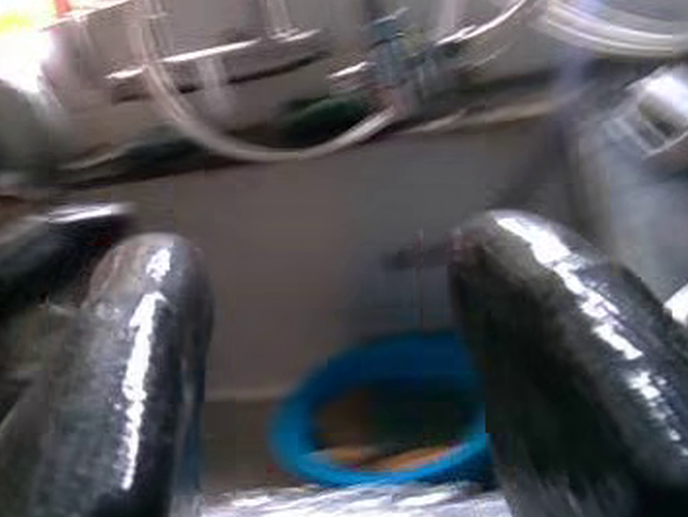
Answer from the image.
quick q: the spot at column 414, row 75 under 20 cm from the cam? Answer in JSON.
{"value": false}
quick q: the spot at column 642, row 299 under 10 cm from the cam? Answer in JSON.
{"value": true}
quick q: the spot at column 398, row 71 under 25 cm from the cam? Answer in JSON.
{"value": false}
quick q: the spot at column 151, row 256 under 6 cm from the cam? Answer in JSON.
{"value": false}
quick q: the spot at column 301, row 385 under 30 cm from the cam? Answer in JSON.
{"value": false}
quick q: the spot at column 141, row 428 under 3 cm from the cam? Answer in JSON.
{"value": false}
